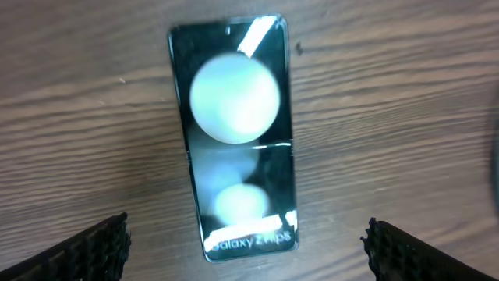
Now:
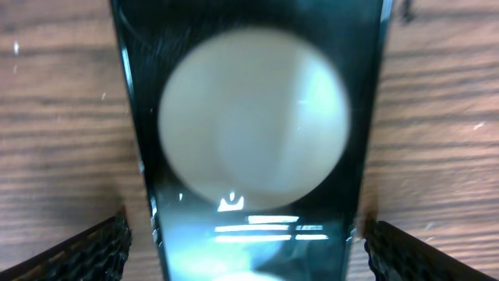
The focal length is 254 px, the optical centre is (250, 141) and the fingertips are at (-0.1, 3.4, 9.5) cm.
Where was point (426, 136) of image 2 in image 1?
[322, 106]
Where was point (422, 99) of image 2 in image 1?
[315, 87]
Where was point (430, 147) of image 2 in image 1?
[326, 111]
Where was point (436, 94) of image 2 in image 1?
[321, 84]
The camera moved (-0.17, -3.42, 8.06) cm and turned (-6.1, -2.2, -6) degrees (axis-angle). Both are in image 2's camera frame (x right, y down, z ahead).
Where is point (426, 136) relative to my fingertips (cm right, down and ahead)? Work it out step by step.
Match in image 1: (322, 106)
Lens distortion: small
Corrected for the turn = (322, 106) rotated by (6.1, 2.2, 6) degrees = (339, 86)
Shift in x = 339 − 426 = -87 px
Pixels from centre = 339 − 250 = 89 px
Depth = (focal length × move right − pixels from centre × move ahead) / shift = (254 × (-0.17) − 89 × 8.06) / (-87) = (-43.18 − 717.34) / (-87) = -760.52 / (-87) = 8.7 cm
Right of the camera = (x − centre x) × depth / focal length = (426 − 250) × 8.7 / 254 = 6.0 cm
Down from the camera = (y − centre y) × depth / focal length = (136 − 141) × 8.7 / 254 = -0.2 cm
From the fingertips = (right, down, depth) − fingertips = (6.0, -0.2, 8.7) − (-0.1, 3.4, 9.5) = (6.1, -3.6, -0.8) cm
Between the fingers? no
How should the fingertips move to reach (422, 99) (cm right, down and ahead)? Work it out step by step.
Match in image 1: (315, 87)
Lens distortion: small
Corrected for the turn = (315, 87) rotated by (6.1, 2.2, 6) degrees = (334, 65)
Shift in x = 334 − 422 = -88 px
Pixels from centre = 334 − 250 = 84 px
Depth = (focal length × move right − pixels from centre × move ahead) / shift = (254 × (-0.17) − 84 × 8.06) / (-88) = (-43.18 − 677.04) / (-88) = -720.22 / (-88) = 8.2 cm
Right of the camera = (x − centre x) × depth / focal length = (422 − 250) × 8.2 / 254 = 5.6 cm
Down from the camera = (y − centre y) × depth / focal length = (99 − 141) × 8.2 / 254 = -1.4 cm
From the fingertips = (right, down, depth) − fingertips = (5.6, -1.4, 8.2) − (-0.1, 3.4, 9.5) = (5.7, -4.8, -1.3) cm
Between the fingers? no
